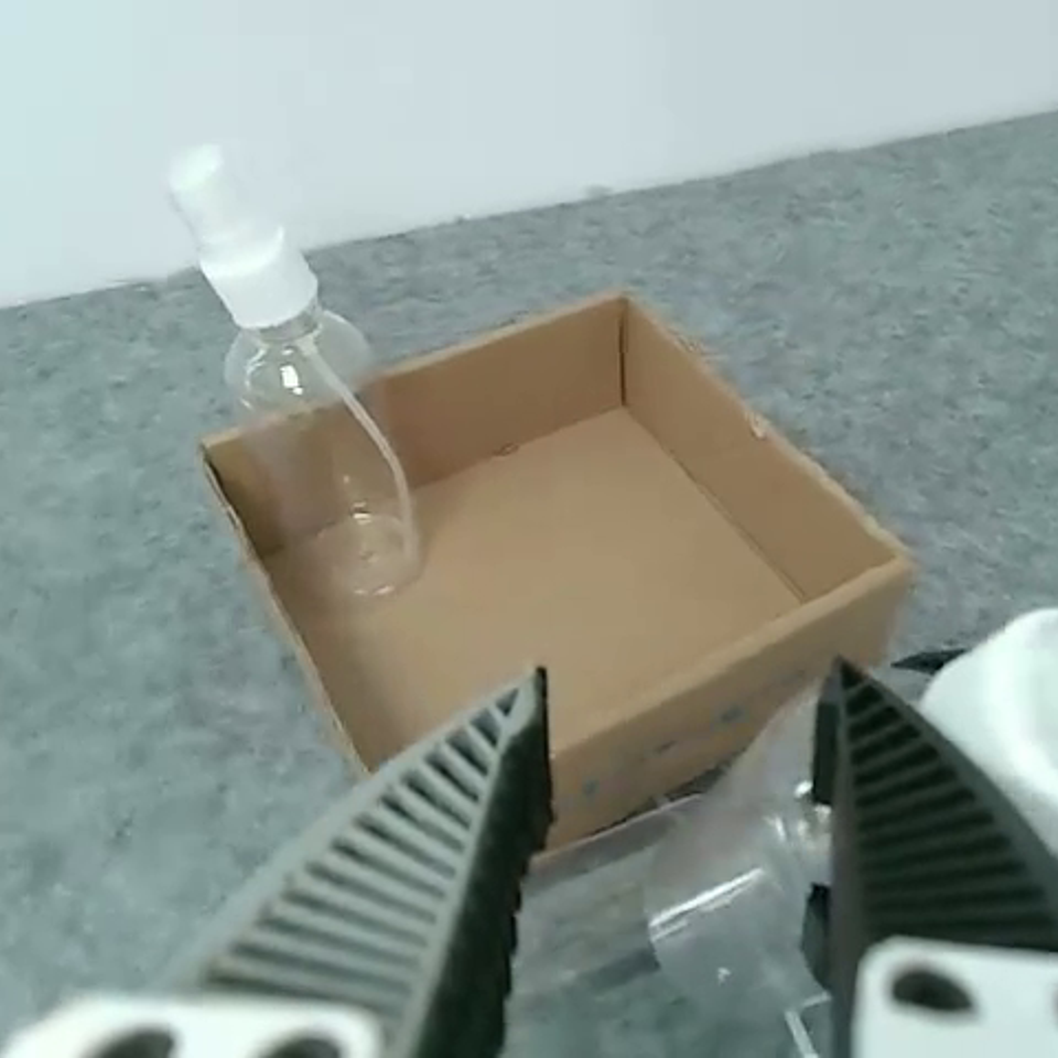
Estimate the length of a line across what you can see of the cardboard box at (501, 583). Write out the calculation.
Physical span ≈ 19.7 cm
Edge pixels: (312, 681), (782, 439)
Apparent span = √((782 − 312)² + (681 − 439)²) = 529 px
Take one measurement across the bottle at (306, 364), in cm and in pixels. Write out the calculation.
Physical span ≈ 4.6 cm
Edge pixels: (231, 390), (367, 345)
Apparent span = √((367 − 231)² + (390 − 345)²) = 143 px
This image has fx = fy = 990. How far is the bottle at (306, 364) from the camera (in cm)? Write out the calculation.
Depth = focal length × physical span ÷ apparent span = 990 × 4.6 ÷ 143 = 31.8 cm
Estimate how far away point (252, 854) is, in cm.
32.6
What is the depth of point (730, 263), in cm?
51.8
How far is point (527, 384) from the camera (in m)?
0.421
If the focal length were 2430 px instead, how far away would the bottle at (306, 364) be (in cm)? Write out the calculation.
Depth = focal length × physical span ÷ apparent span = 2430 × 4.6 ÷ 143 = 78.2 cm
